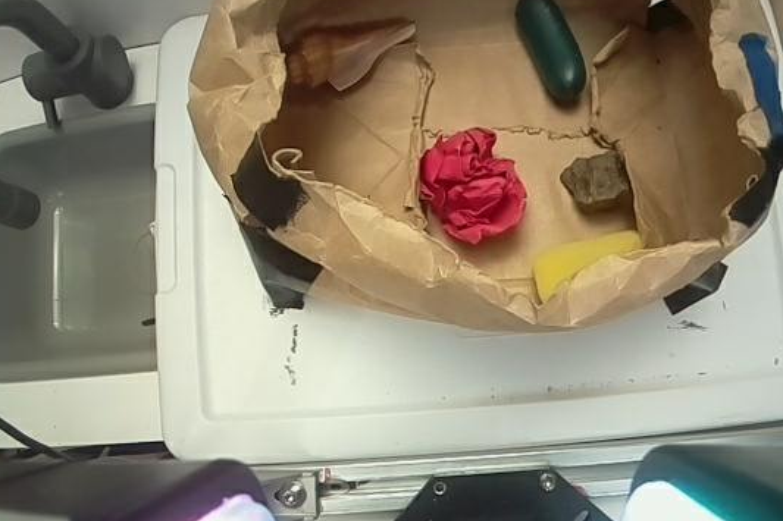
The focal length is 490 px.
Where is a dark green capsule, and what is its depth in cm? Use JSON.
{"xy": [551, 44], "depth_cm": 28.6}
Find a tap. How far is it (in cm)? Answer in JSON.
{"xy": [75, 62], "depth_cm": 28.9}
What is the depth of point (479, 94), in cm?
30.2
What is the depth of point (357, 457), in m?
0.285
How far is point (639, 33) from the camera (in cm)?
29.7
